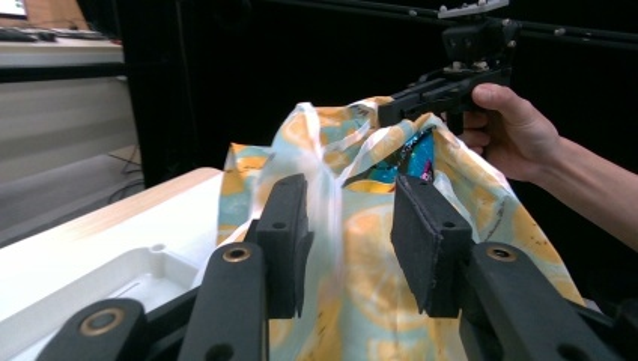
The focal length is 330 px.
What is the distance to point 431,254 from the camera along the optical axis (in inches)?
3.09

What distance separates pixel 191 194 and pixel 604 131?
119.5cm

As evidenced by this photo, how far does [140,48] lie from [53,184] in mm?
1020

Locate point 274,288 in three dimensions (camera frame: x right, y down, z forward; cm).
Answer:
(-1.1, 2.6, 7.9)

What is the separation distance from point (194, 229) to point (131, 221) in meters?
0.09

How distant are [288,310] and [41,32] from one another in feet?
6.82

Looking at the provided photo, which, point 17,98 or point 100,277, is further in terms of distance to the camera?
point 17,98

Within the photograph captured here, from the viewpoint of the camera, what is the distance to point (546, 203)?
1.04 meters

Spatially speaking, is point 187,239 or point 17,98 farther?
point 17,98

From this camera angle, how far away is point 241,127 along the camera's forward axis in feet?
4.79

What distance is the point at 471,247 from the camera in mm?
75

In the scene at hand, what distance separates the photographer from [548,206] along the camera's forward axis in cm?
104.2

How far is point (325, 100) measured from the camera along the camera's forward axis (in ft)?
4.19

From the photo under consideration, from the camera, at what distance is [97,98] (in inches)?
61.01

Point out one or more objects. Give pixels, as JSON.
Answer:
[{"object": "bag", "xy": [376, 248]}]

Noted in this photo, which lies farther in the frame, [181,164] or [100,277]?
[181,164]

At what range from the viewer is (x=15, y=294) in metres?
0.32

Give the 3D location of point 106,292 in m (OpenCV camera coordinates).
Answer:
(-0.213, 0.112, 0.323)
